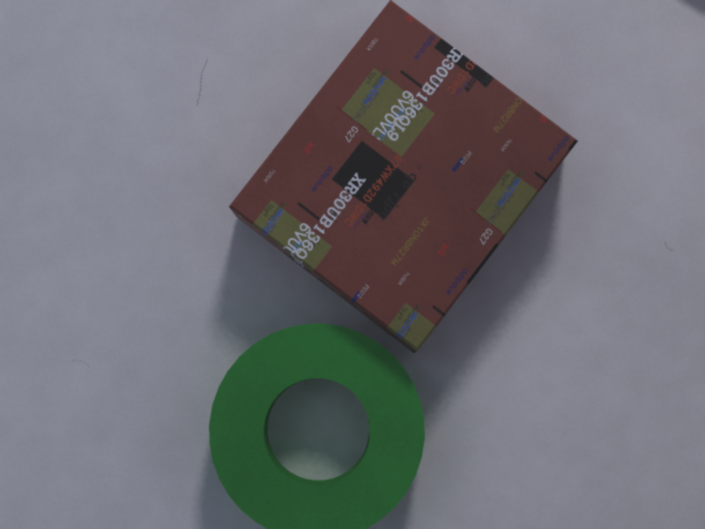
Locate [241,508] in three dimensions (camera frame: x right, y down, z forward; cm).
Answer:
(-3.3, 7.3, 39.5)

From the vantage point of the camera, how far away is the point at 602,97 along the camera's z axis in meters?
0.424

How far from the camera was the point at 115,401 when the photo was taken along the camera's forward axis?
0.416 meters

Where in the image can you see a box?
(402, 176)

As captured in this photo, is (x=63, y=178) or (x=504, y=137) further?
(x=63, y=178)

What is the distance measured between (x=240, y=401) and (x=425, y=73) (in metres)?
0.113

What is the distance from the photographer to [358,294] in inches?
15.40

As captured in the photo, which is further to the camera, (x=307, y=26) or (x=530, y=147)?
(x=307, y=26)

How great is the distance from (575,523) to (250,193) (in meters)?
0.144

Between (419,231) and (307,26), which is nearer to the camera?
(419,231)

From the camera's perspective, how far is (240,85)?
42.5 cm

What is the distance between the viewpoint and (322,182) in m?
0.394

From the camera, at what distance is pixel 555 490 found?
0.414 meters

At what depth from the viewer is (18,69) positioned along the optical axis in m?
0.425

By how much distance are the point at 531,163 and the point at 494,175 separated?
1.2 centimetres

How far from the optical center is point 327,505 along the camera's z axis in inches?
15.54

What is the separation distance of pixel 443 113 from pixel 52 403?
0.152m

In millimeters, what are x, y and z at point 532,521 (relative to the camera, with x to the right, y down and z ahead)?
(56, 80, 413)
